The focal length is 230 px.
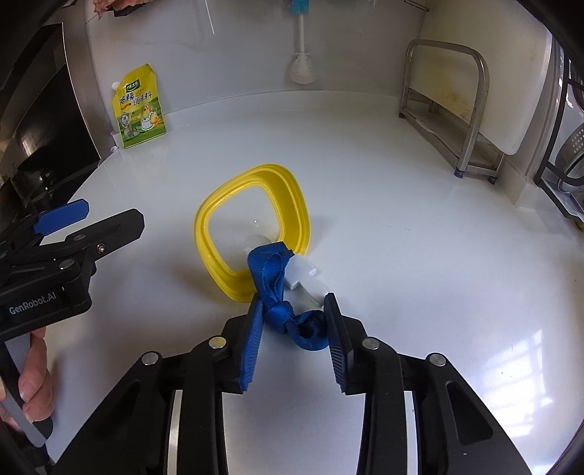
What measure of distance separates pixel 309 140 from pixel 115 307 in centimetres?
28.7

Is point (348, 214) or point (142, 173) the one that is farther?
point (142, 173)

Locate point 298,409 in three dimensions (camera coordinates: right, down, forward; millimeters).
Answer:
(3, 82, 94)

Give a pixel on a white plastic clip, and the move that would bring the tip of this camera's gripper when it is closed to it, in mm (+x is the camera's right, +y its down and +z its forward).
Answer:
[301,276], offset (4, -20, 8)

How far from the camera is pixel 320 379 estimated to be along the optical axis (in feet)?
0.341

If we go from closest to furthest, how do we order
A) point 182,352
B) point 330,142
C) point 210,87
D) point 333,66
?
point 182,352 → point 330,142 → point 333,66 → point 210,87

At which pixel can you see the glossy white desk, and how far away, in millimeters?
(402,238), 160 millimeters

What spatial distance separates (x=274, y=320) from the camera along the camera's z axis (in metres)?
0.112

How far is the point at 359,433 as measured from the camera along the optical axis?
0.082 metres

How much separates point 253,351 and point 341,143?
0.265m

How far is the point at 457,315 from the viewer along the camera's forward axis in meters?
0.116

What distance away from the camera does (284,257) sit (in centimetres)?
12.1

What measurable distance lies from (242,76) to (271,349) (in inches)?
17.03

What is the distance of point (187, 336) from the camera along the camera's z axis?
0.398ft

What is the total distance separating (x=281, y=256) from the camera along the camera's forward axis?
0.394 ft

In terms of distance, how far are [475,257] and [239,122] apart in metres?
0.399

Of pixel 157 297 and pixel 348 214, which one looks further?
pixel 348 214

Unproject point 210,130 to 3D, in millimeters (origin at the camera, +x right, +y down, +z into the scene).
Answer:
(-148, -210, 339)

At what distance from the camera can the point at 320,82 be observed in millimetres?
325
